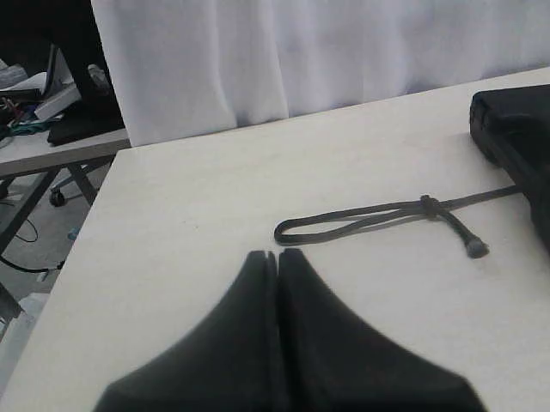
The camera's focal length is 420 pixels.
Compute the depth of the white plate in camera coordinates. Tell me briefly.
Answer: There isn't a white plate in this view.
